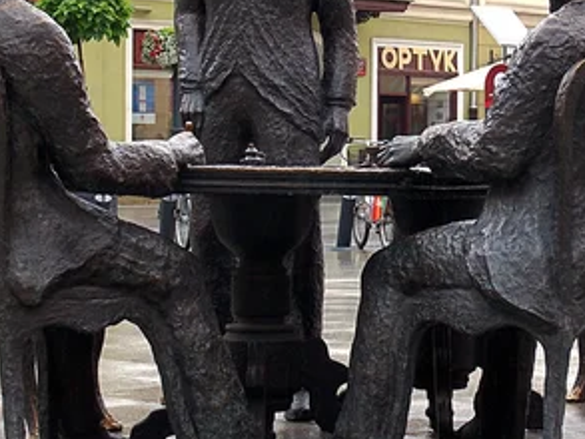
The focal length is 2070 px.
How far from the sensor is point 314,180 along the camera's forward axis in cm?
604

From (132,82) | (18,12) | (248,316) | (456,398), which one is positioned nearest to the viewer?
(18,12)

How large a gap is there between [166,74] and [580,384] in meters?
29.5

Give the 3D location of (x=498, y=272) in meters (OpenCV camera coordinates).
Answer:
(0.59, 0.15, 5.90)

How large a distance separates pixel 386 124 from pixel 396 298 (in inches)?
1369

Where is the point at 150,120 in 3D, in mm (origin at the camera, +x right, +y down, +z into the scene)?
(-2530, -1766, 37121)

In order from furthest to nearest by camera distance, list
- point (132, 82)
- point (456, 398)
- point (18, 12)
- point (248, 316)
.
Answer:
1. point (132, 82)
2. point (456, 398)
3. point (248, 316)
4. point (18, 12)

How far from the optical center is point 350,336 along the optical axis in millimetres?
11476

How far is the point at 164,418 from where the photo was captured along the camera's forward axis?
6.73 metres

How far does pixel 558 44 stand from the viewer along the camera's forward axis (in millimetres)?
5857

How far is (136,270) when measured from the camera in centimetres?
586

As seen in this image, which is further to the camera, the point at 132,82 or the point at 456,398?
the point at 132,82

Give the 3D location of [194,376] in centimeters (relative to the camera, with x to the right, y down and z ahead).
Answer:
(-28, 45, 601)

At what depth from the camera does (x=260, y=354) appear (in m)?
6.93

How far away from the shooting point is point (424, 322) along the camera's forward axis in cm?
617

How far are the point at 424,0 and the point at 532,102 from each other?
35708mm

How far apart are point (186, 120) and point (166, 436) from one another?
1.35m

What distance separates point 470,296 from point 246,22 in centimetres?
179

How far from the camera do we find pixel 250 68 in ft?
24.3

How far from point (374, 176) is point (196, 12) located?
160 cm

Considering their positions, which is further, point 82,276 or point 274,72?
point 274,72

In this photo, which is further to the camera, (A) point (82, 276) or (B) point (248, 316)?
(B) point (248, 316)

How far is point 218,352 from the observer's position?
6.05 meters
